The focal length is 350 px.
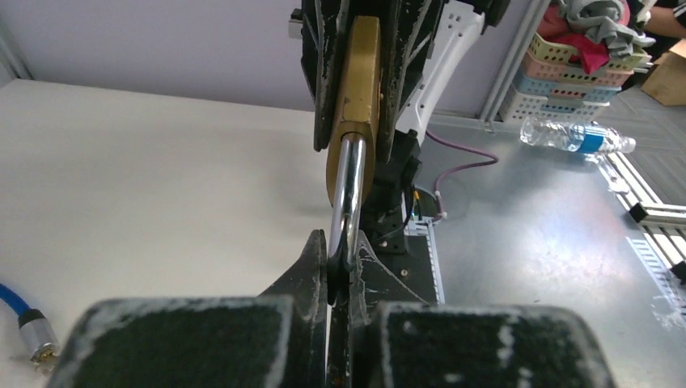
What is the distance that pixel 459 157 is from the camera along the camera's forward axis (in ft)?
2.250

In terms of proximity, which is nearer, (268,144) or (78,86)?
(268,144)

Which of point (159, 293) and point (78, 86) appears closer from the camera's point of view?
point (159, 293)

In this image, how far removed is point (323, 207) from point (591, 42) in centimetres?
57.6

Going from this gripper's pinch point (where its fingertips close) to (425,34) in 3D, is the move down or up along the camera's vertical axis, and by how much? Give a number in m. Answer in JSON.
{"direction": "up", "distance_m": 0.095}

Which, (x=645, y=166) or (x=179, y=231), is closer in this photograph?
(x=179, y=231)

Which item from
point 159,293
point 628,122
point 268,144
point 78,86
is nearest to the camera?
point 159,293

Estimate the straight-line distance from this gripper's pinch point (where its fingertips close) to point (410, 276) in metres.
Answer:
0.357

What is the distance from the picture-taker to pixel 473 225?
0.563 meters

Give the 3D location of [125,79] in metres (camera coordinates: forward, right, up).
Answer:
(0.761, -0.485, 0.255)

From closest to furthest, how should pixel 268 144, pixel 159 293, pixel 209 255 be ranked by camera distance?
pixel 159 293 → pixel 209 255 → pixel 268 144

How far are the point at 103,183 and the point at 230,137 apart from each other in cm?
22.0

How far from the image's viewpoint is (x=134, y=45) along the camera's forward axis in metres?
0.708

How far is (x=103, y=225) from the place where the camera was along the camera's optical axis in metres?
0.492

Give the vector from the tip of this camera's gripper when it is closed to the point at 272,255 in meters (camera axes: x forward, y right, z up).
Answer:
(0.339, -0.100, -0.067)

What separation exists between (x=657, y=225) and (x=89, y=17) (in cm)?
112.3

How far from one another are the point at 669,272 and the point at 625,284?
8.9cm

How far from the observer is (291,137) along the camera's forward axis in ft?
2.226

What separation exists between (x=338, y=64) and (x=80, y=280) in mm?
476

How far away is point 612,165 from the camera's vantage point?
28.03 inches

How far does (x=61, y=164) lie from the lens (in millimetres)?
566

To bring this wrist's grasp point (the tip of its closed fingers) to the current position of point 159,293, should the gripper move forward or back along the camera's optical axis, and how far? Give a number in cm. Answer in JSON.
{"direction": "forward", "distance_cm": 28.4}

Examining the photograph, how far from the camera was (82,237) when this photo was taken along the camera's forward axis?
18.74 inches

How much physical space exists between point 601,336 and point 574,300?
5.2 centimetres

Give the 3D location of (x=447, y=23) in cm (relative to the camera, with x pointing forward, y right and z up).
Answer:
(45.1, 13.4, 22.5)

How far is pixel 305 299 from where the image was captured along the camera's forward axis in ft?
0.255

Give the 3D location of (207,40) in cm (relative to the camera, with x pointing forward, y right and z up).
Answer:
(69.9, -27.9, 31.4)
